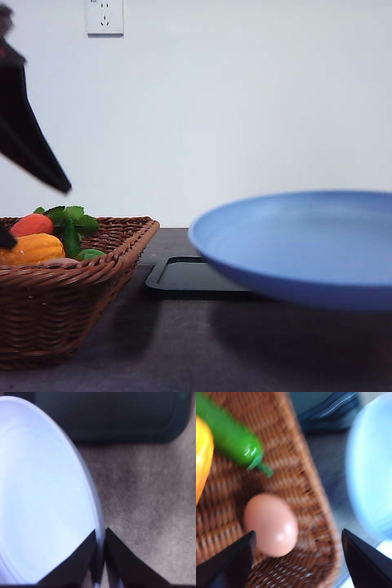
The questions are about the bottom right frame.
Input: the depth at the brown wicker basket at pixel (300, 485)?
A. 18 cm B. 32 cm
Output: A.
Input: Depth of the green pod at pixel (227, 431) from the viewer?
A. 15 cm B. 32 cm
Output: A.
Input: how far is the green pod at pixel (227, 431) from the brownish-pink egg at pixel (272, 525) in real life
A. 5 cm B. 9 cm
Output: B.
Input: Determine whether point (289, 530) is positioned at a distance of less than 20 cm from the camera.
A. No B. Yes
Output: B.
Input: The brownish-pink egg at pixel (272, 525) is how far from the camera?
A. 16 cm B. 28 cm
Output: A.
Input: What's the camera depth reading for point (314, 525)?
A. 11 cm B. 50 cm C. 30 cm D. 18 cm
Output: D.
